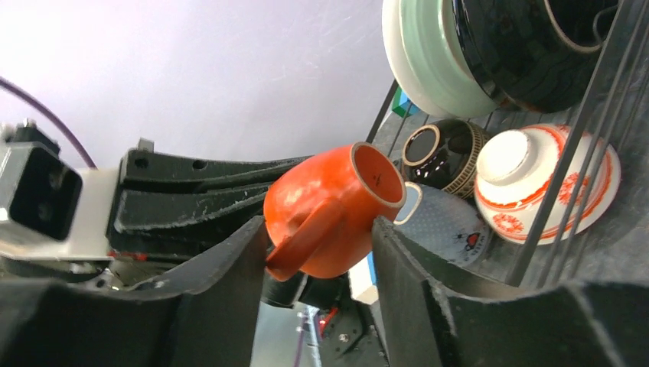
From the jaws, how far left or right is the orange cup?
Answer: 1.0 centimeters right.
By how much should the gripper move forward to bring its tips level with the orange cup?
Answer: 0.9 centimeters.
